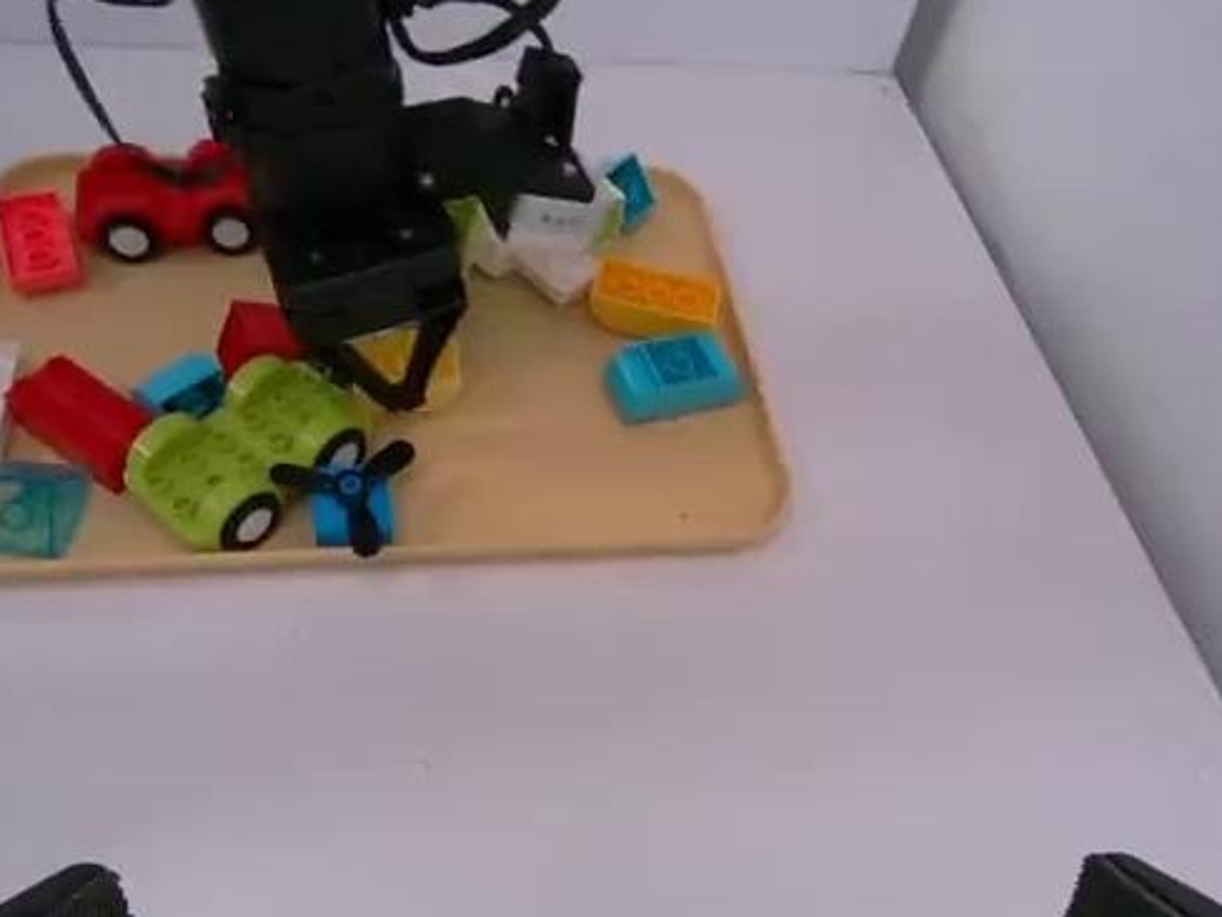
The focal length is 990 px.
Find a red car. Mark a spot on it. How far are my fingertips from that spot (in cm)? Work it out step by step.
Where the fingertips would meet: pixel (603, 915), depth ~ 9.5 cm
Red car: pixel (169, 199), depth ~ 48.5 cm
Forward = object depth - fingertip depth = 48.5 - 9.5 = 39.0 cm
Right of the fingertips ~ -21.3 cm
Down from the fingertips ~ -21.2 cm
Total distance = sqrt(forward**2 + right**2 + down**2) = sqrt(39.0**2 + (-21.3)**2 + (-21.2)**2) = 49.2 cm
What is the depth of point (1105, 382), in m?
0.539
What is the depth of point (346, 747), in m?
0.370
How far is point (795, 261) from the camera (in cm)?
56.7
